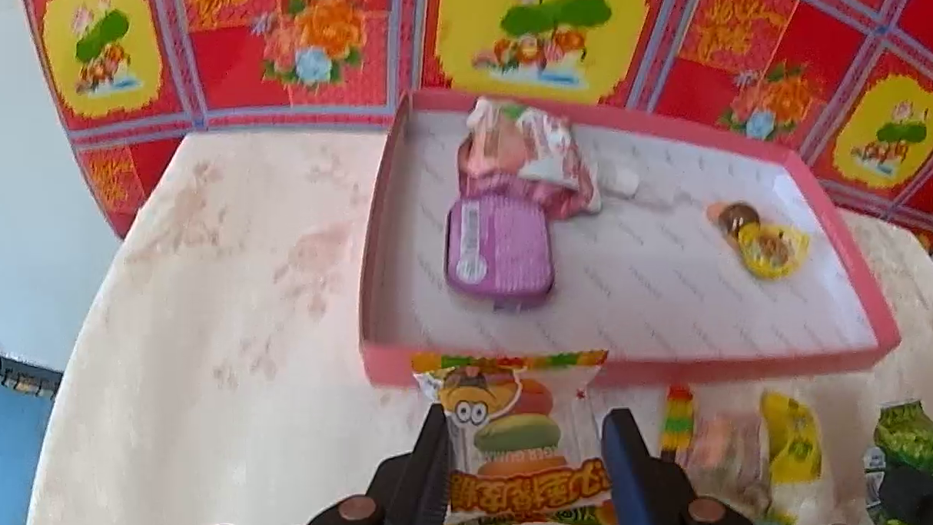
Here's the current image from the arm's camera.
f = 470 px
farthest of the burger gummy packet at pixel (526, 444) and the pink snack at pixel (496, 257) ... the pink snack
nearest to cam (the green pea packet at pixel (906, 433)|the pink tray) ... the green pea packet
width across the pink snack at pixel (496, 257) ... 0.046 m
